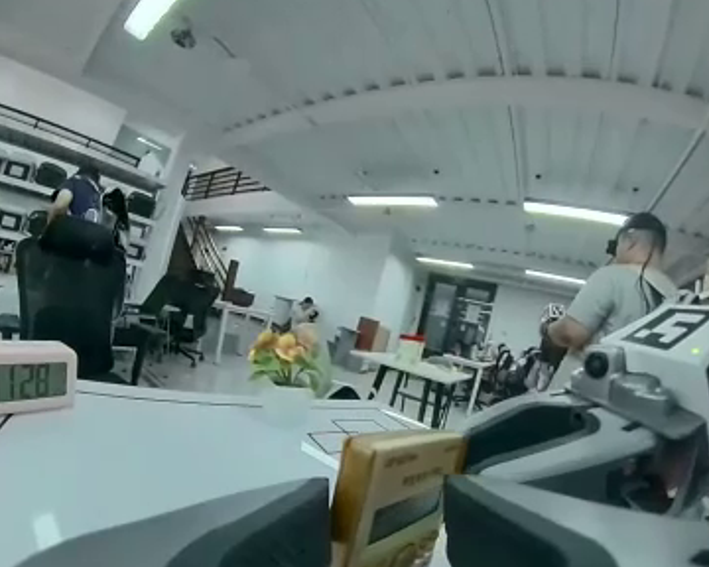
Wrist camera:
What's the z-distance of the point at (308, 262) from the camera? about 493.1cm
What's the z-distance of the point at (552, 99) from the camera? about 171.7cm
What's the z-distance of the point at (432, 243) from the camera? about 527.8cm
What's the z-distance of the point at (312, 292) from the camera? about 482.5cm
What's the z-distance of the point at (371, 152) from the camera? about 343.0cm
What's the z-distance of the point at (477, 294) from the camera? about 468.0cm
